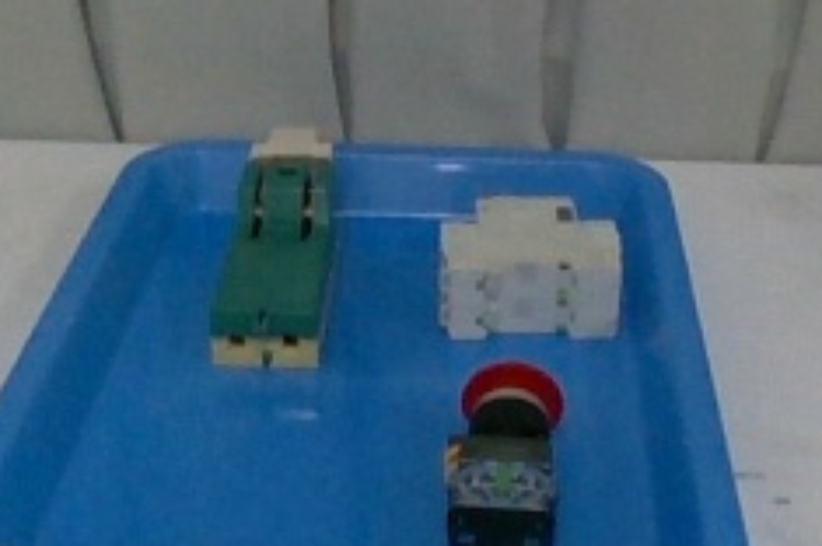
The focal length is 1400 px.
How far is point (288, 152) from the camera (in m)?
0.638
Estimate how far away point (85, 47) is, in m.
0.711
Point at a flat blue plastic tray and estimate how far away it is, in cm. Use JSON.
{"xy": [117, 446], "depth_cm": 53.3}
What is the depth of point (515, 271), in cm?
58.6
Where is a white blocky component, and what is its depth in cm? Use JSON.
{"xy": [526, 267], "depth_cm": 58.5}
